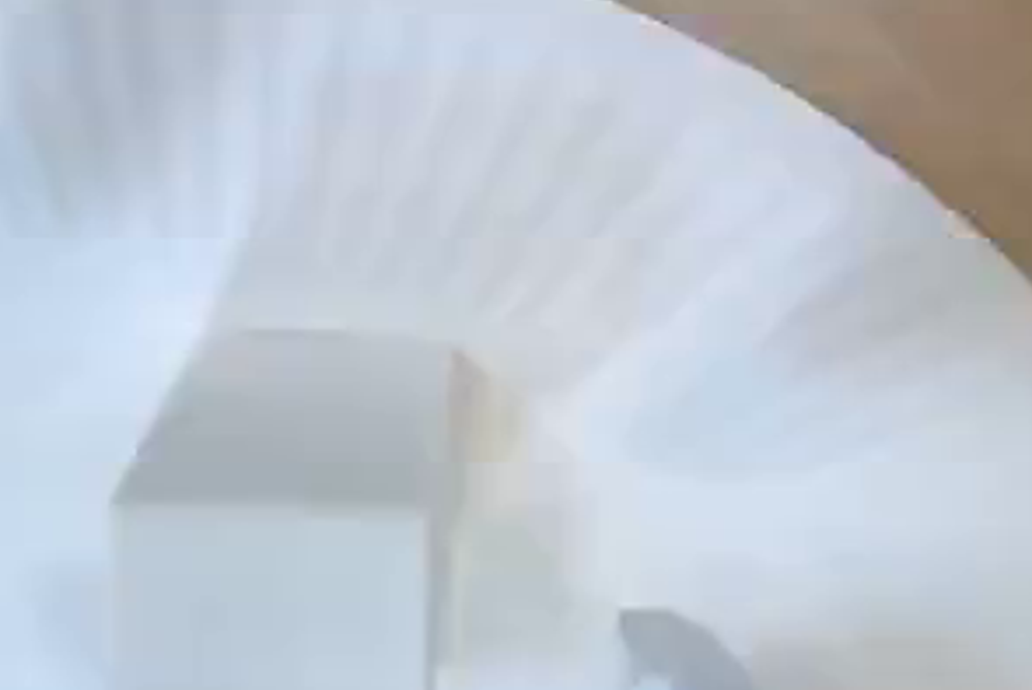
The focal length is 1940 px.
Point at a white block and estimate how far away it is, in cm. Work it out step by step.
Position in the image: (281, 509)
Endpoints: (116, 531), (440, 554)
Size in pixels = √((440 − 116)² + (554 − 531)²) = 325 px
Actual size ≈ 2.1 cm
Depth = focal length × actual size / size in pixels = 1940 × 2.1 / 325 = 12.5 cm
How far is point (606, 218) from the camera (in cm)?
13.2
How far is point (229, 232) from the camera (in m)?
0.136
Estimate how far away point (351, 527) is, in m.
0.121
